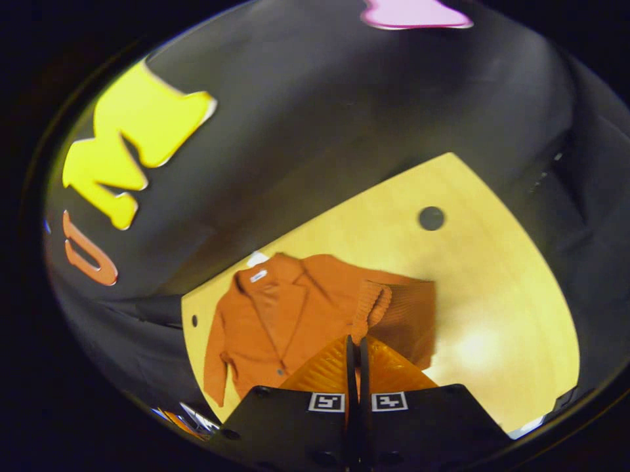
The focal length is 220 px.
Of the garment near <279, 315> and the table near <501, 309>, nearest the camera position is the table.
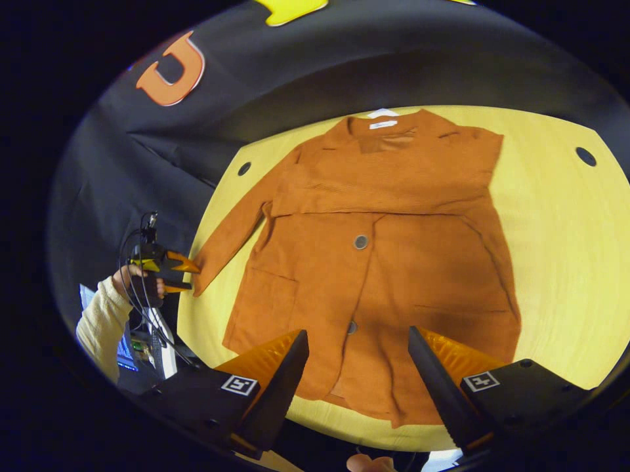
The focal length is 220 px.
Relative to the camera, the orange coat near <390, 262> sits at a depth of 0.25 m.
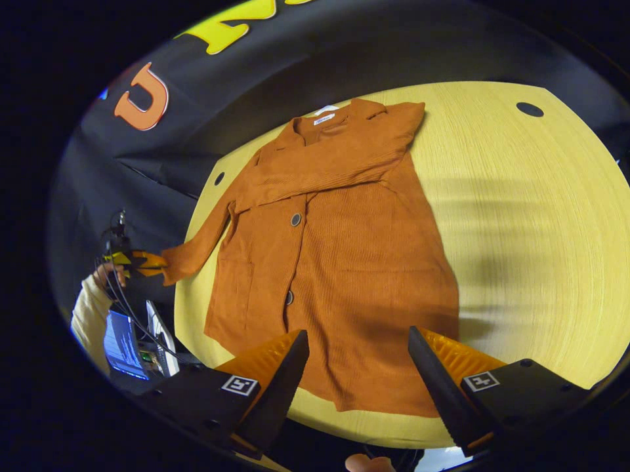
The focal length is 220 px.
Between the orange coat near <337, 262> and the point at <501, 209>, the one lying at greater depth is the orange coat near <337, 262>.
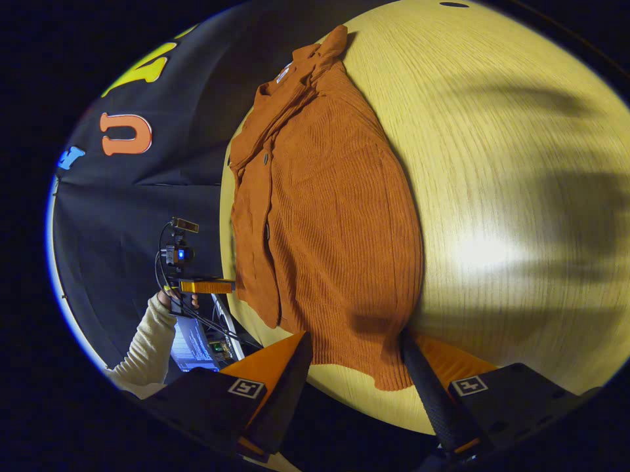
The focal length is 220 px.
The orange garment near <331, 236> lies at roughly 0.18 m from the camera.
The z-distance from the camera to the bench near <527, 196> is 0.06 m.
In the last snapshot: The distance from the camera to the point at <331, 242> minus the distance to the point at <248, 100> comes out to -0.33 m.
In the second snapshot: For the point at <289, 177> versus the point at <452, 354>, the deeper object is the point at <289, 177>.
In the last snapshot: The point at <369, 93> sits 0.15 m from the camera.
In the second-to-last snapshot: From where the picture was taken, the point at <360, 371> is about 0.19 m away.
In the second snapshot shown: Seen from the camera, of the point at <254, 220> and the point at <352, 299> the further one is the point at <254, 220>.
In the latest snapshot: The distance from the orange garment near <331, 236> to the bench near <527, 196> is 0.15 m.
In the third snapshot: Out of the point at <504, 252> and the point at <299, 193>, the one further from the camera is the point at <299, 193>.
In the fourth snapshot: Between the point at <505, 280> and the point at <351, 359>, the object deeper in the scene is the point at <351, 359>.
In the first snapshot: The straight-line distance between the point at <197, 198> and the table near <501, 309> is 0.54 m.
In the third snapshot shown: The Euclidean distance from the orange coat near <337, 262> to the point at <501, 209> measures 0.21 m.
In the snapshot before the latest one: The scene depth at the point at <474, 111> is 0.22 m.
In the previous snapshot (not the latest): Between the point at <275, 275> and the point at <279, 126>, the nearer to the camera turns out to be the point at <275, 275>.
